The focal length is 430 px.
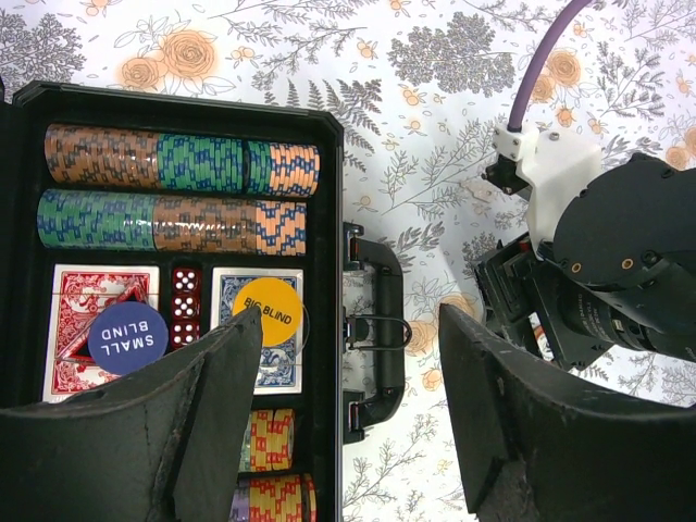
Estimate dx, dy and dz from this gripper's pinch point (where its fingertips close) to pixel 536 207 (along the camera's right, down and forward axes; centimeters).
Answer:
(10.8, -5.2, 9.7)

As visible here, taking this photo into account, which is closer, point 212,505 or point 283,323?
point 212,505

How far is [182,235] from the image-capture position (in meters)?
0.286

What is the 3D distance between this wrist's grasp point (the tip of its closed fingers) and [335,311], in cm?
14.9

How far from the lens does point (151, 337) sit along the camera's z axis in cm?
27.7

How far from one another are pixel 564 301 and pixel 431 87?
23.8cm

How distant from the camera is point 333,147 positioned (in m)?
0.316

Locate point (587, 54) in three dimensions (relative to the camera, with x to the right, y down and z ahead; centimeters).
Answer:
(24.9, -22.1, 44.9)

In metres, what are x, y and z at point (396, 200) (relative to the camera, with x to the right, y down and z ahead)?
(0.037, -0.054, 0.374)

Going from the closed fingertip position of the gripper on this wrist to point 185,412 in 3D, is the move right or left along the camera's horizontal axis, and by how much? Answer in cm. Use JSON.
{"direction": "left", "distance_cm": 3.1}

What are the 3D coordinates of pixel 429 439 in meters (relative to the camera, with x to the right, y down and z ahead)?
(0.062, 0.147, 0.352)

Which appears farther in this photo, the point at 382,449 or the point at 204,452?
the point at 382,449

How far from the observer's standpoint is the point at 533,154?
25.4 centimetres

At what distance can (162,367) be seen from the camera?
9.2 cm

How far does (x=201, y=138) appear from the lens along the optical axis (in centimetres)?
30.0

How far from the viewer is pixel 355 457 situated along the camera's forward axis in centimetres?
33.6

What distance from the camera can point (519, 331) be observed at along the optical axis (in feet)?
0.940

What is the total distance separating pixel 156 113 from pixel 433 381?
0.976 ft

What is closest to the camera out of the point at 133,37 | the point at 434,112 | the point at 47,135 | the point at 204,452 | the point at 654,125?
the point at 204,452

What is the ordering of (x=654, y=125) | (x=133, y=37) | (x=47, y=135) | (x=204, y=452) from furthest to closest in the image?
1. (x=654, y=125)
2. (x=133, y=37)
3. (x=47, y=135)
4. (x=204, y=452)

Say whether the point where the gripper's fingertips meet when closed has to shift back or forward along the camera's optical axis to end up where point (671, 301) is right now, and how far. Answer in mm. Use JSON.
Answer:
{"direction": "forward", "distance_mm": 26}

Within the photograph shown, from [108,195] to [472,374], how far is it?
27.0 cm

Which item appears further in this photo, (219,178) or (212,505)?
(219,178)

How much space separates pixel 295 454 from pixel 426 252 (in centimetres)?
19.3

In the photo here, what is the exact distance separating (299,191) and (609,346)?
240 mm

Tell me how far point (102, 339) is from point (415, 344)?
23.2 cm

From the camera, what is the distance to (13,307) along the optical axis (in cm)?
26.0
